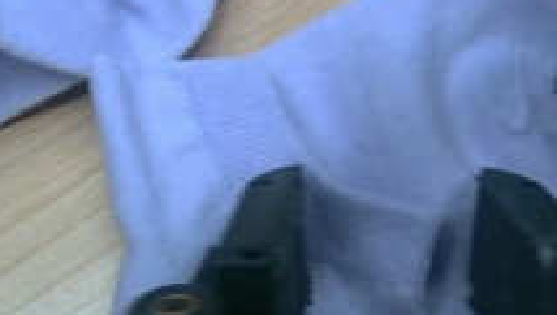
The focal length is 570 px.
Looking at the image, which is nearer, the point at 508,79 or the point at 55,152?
the point at 508,79

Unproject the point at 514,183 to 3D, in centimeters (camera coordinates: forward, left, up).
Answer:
(8.4, -3.7, -0.4)

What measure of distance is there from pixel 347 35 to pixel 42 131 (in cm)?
7.6

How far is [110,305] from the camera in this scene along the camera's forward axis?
0.11 m

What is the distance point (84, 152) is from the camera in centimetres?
13.4

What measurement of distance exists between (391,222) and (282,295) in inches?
0.98

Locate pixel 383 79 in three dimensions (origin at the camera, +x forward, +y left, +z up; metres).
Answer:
(0.104, -0.020, 0.014)

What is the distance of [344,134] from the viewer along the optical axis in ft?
0.34

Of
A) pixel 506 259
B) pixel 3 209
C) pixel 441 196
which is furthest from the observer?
pixel 3 209

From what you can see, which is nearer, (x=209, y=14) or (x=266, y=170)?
(x=266, y=170)

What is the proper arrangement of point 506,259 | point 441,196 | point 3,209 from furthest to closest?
point 3,209
point 441,196
point 506,259

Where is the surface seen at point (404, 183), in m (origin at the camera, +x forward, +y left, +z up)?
(0.098, -0.022, -0.005)

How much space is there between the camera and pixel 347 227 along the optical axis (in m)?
0.09

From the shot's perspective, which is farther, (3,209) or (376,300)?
(3,209)

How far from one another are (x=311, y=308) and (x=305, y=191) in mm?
19

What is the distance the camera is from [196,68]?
0.357ft

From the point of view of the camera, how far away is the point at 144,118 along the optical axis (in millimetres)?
104

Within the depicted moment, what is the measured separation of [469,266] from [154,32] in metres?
0.09

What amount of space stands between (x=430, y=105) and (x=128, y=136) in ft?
0.18

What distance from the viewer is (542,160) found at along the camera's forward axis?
10.0cm

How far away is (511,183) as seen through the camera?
0.08 metres

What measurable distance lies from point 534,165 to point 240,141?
0.177ft

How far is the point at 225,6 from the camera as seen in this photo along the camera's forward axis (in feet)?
0.50
